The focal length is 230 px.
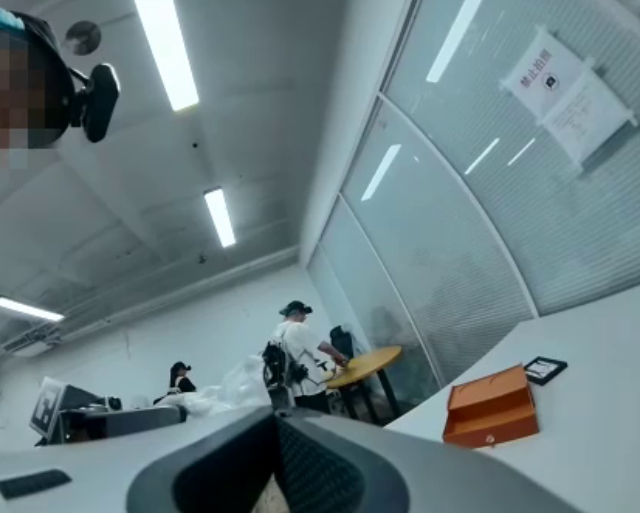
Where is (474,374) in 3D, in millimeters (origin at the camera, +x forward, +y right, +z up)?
(843, 665, -459)

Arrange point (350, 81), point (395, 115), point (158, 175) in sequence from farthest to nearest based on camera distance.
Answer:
point (158, 175), point (350, 81), point (395, 115)

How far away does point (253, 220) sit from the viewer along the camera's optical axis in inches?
165.85

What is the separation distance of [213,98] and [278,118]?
0.855m

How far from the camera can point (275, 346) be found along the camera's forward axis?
1889 millimetres

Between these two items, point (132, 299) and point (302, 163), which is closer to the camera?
point (302, 163)

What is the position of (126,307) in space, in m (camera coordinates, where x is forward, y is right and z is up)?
(3.433, -3.659, -0.896)

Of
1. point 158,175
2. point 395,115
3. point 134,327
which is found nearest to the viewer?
point 395,115

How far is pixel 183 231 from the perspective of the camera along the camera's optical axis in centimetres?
359.2

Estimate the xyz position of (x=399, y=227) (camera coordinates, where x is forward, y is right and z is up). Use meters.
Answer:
(1.857, 0.620, 0.235)

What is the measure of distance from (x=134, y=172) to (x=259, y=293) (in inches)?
112.61

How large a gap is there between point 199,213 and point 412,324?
338.0 cm

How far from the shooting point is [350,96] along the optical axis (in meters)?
1.727

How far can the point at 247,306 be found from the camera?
159.68 inches

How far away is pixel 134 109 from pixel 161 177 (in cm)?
98.8

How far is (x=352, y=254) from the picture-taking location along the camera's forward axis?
105.42 inches

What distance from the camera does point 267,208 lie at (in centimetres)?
412.0

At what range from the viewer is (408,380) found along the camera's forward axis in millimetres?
2327

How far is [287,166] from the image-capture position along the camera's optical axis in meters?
3.427

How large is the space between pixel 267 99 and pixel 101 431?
308.7 cm

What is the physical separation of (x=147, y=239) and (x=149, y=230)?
0.677ft

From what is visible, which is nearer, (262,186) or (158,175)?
(158,175)

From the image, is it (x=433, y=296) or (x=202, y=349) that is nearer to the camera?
(x=433, y=296)
